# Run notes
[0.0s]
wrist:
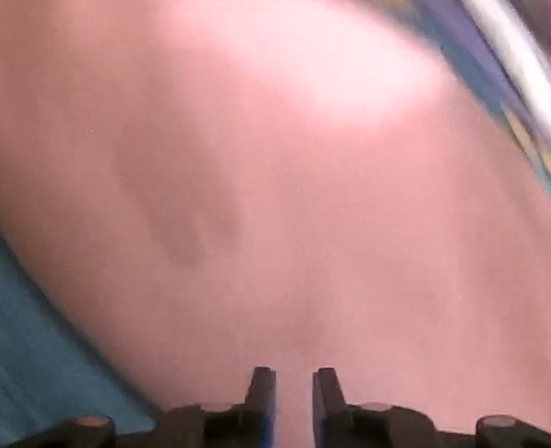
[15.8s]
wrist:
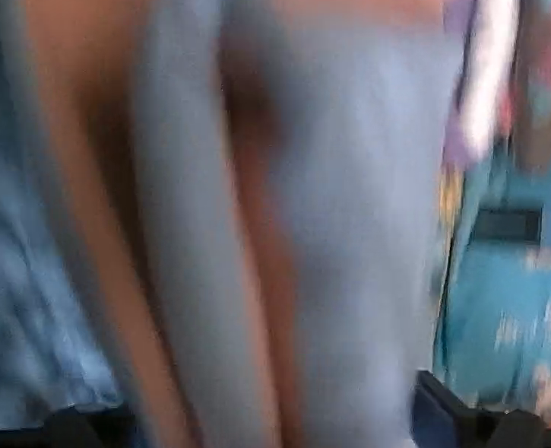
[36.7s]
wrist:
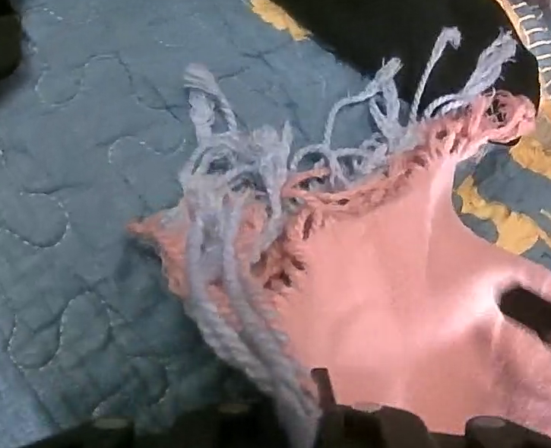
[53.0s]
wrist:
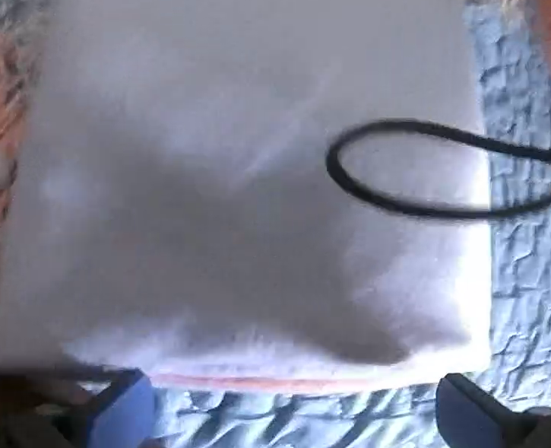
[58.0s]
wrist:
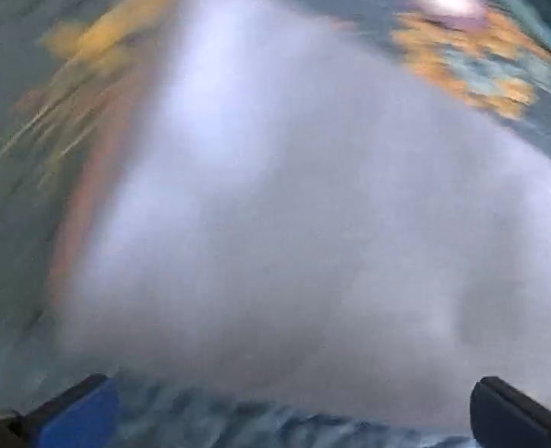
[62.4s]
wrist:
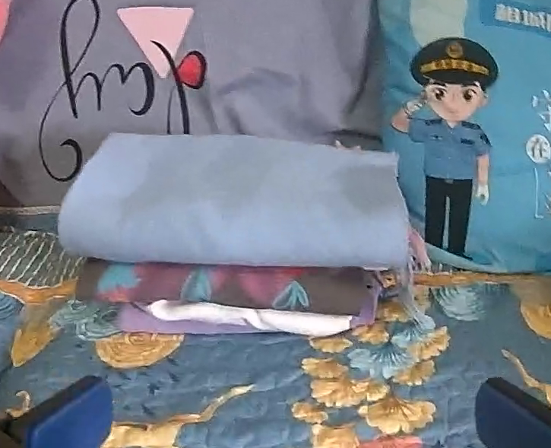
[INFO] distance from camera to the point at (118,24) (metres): 0.709
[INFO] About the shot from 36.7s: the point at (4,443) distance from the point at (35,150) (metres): 0.106
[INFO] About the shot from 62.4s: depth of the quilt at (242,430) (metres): 0.451
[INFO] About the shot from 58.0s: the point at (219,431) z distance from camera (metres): 0.211
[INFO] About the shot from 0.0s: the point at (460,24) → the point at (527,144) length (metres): 0.122
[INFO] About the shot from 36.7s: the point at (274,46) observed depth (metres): 0.283
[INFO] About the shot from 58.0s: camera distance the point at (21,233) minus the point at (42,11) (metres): -0.066
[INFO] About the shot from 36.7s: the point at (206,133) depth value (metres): 0.236
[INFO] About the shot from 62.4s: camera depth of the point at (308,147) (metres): 0.563
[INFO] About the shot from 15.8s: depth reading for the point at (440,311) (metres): 0.649
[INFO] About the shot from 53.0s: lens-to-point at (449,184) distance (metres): 0.186
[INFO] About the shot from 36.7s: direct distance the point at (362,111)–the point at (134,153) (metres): 0.136
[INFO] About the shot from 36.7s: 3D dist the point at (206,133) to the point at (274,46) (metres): 0.076
